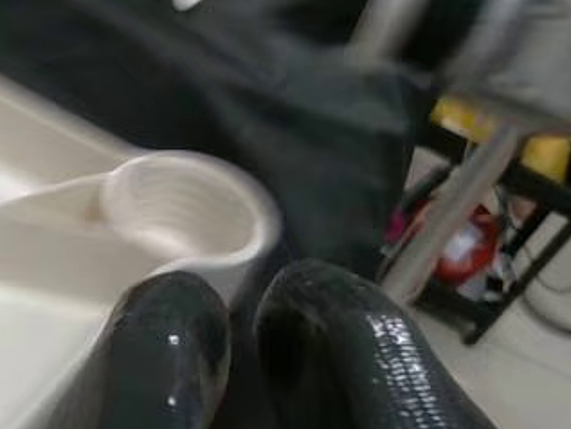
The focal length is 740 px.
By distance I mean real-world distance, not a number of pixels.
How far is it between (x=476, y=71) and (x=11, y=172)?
0.547 feet

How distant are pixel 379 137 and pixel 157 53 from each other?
11.2cm

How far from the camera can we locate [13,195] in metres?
0.214

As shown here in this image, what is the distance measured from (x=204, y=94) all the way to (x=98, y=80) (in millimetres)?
48

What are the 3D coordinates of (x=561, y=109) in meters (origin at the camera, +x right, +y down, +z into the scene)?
(0.097, -0.037, 0.278)

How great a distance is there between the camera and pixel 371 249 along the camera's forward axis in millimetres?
312

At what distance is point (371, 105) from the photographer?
37.4 cm

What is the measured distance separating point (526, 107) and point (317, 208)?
0.085 metres

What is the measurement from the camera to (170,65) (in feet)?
1.069

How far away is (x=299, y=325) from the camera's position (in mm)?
83

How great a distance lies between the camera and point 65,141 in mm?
225

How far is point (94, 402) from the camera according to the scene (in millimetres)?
64

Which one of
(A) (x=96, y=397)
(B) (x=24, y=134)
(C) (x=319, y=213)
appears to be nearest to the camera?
(A) (x=96, y=397)

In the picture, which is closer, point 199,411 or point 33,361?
point 199,411

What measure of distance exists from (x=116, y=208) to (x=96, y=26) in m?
0.148

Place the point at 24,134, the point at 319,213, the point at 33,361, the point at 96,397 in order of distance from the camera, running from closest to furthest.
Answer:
the point at 96,397 → the point at 33,361 → the point at 24,134 → the point at 319,213

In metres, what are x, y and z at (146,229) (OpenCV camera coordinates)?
(-0.041, 0.005, 0.213)

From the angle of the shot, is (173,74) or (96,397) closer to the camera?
(96,397)

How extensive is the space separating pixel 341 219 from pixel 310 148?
0.137 feet

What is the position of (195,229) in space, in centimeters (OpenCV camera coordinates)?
(-2.7, 0.5, 22.1)

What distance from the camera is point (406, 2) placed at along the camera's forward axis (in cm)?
25.7

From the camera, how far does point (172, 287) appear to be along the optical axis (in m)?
0.084

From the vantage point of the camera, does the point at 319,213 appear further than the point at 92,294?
Yes
